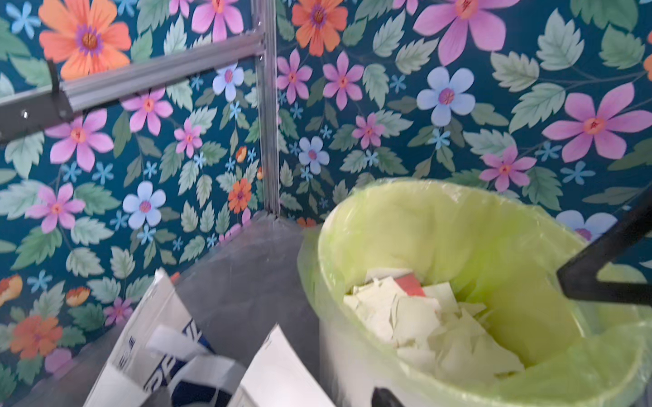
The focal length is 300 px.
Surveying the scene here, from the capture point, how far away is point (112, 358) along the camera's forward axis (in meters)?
0.255

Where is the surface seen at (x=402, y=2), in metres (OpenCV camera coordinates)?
(0.113, -0.293, 0.536)

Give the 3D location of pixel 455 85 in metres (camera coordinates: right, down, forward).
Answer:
(0.201, -0.173, 0.551)

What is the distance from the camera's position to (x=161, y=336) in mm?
315

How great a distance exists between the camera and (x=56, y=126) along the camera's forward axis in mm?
388

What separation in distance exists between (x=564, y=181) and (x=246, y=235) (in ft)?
2.068

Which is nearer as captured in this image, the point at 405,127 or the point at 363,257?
the point at 363,257

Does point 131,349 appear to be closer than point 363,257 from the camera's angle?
Yes

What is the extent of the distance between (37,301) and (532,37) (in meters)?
0.818

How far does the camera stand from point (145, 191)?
532 mm

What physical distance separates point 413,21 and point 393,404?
1.868 ft

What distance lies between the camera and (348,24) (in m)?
0.590

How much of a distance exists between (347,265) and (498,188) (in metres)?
0.330

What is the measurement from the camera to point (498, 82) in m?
0.522

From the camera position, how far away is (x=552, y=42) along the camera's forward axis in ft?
1.560

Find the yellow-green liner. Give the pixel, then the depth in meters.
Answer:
[514, 222], 0.379 meters

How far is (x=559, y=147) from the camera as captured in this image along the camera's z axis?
0.521 m

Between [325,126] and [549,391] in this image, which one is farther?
[325,126]
